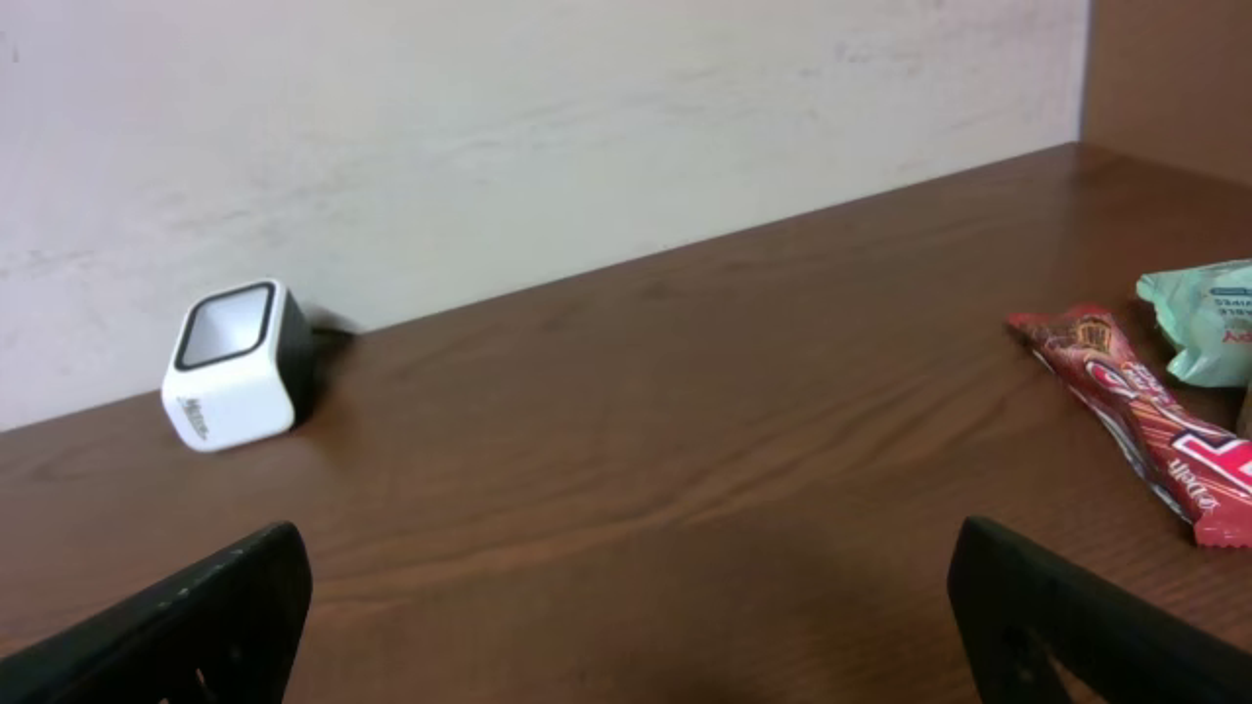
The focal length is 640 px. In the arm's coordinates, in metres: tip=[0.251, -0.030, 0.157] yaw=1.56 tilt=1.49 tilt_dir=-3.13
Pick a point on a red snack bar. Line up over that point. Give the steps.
Red snack bar: pixel (1147, 423)
Going straight down, the gripper lands: below the picture
Offset right in the picture ≈ 0.213 m
Offset up in the picture ≈ 0.174 m
Picture right, in the arm's axes = (cos(yaw), sin(yaw)) = (cos(1.56), sin(1.56)) = (0.011, 1.000)
Picture up, in the arm's axes = (-sin(yaw), cos(yaw)) = (-1.000, 0.011)
Move = offset right · picture right + offset up · picture up = 0.213 · (0.011, 1.000) + 0.174 · (-1.000, 0.011) = (-0.172, 0.215) m
New position = tip + move = (0.251, -0.030) + (-0.172, 0.215) = (0.079, 0.185) m
Distance to move = √((-0.172)² + 0.215²) = 0.275 m
Lined up already (within 0.02 m)? 0.275 ≥ 0.02, so no
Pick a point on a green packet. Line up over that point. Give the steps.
Green packet: pixel (1209, 321)
Going straight down, the gripper lands: below the picture
Offset right in the picture ≈ 0.276 m
Offset up in the picture ≈ 0.226 m
Picture right, in the arm's axes = (cos(yaw), sin(yaw)) = (cos(1.56), sin(1.56)) = (0.011, 1.000)
Picture up, in the arm's axes = (-sin(yaw), cos(yaw)) = (-1.000, 0.011)
Move = offset right · picture right + offset up · picture up = 0.276 · (0.011, 1.000) + 0.226 · (-1.000, 0.011) = (-0.223, 0.278) m
New position = tip + move = (0.251, -0.030) + (-0.223, 0.278) = (0.028, 0.248) m
Distance to move = √((-0.223)² + 0.278²) = 0.356 m
Lined up already (within 0.02 m)? 0.356 ≥ 0.02, so no
